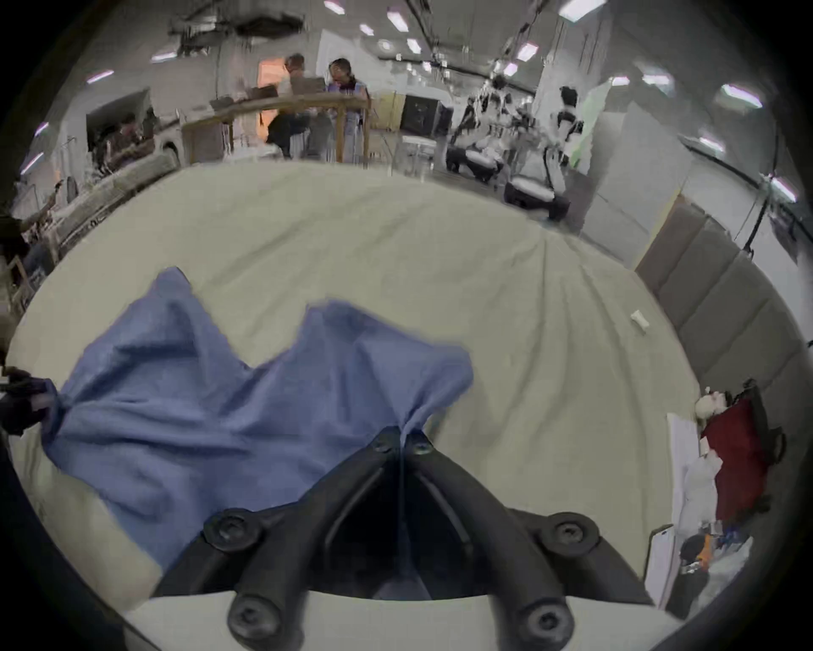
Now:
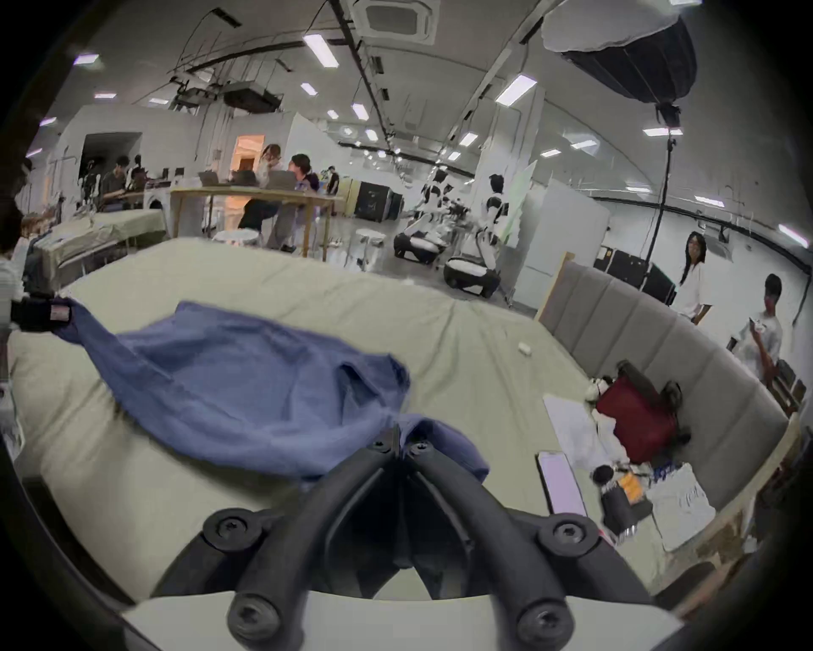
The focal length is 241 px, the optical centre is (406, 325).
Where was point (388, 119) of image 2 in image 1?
[432, 30]
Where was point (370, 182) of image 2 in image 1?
[416, 95]
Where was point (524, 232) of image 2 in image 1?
[596, 160]
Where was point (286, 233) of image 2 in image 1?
[320, 147]
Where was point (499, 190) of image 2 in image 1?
[572, 103]
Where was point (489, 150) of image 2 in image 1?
[553, 64]
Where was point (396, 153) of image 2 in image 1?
[444, 65]
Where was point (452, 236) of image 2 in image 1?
[510, 155]
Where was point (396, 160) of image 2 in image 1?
[444, 74]
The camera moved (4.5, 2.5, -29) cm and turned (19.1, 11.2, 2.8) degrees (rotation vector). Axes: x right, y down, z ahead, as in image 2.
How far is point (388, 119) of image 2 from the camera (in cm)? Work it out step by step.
Match in image 1: (432, 30)
Lens distortion: too large to triangulate
Depth ~ 634.7 cm
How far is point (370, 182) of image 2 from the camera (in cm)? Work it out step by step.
Match in image 1: (416, 95)
Lens distortion: too large to triangulate
Depth ~ 701.8 cm
